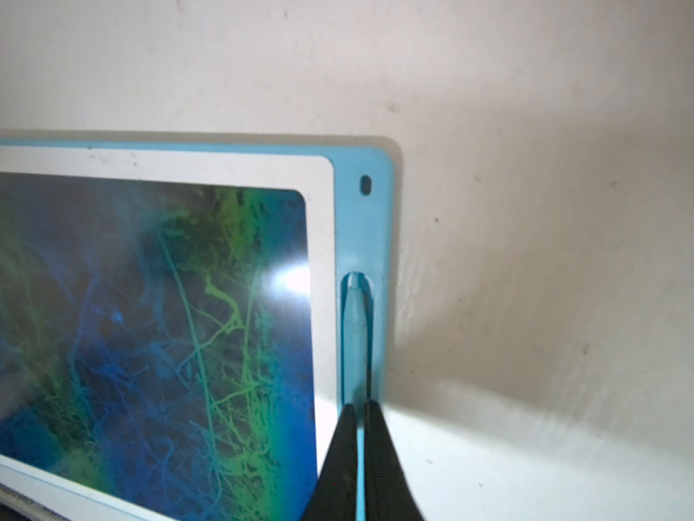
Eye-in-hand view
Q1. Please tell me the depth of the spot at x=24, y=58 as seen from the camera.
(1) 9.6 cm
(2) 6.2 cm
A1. 1

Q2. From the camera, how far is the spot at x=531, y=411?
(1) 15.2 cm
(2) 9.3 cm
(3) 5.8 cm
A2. 2

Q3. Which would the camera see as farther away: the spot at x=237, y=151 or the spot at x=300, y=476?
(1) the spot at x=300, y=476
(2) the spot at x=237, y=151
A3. 1

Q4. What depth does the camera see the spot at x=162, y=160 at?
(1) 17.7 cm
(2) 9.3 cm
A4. 2

